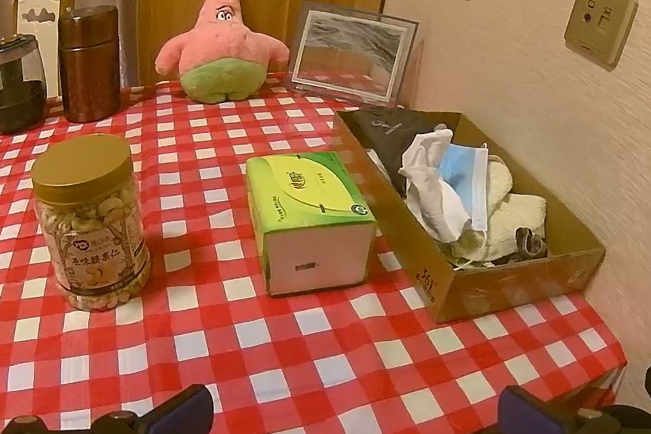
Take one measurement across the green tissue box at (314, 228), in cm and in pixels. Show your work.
Actual size ~ 13.8 cm
Opposite edges: (303, 155), (324, 290)
Apparent size = sqrt((324 - 303)**2 + (290 - 155)**2) = 137 px
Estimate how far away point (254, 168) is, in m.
0.417
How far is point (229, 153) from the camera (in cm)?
58.5
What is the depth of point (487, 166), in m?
0.540
